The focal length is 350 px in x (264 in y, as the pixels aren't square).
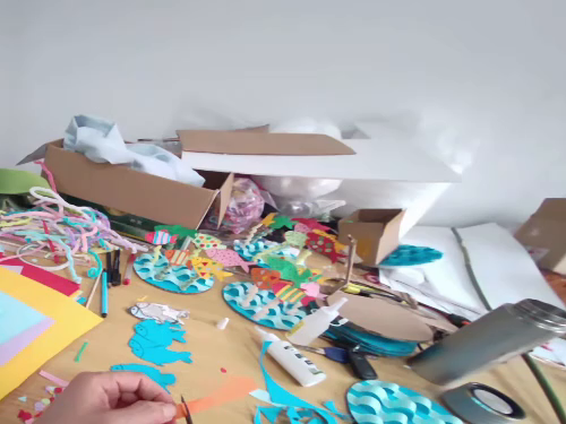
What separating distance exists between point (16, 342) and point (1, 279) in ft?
0.446

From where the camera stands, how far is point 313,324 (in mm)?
539

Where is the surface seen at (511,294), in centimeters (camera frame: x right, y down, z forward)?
(44.7, 25.0, 101.5)

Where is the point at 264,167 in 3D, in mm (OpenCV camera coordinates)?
(-37, -112, 770)

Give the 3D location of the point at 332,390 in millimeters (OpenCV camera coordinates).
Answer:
(70, 295, 473)

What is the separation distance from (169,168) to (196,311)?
1.092ft

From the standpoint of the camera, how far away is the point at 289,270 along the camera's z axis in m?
0.648

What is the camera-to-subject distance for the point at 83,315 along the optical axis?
384 mm

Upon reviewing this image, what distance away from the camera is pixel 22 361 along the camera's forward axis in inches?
10.54

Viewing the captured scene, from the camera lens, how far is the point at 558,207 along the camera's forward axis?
1.299 metres

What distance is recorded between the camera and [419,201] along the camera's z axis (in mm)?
1101

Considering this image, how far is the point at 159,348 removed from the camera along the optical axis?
1.313ft

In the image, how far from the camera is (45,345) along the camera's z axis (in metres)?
0.306

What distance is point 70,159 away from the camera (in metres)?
0.578
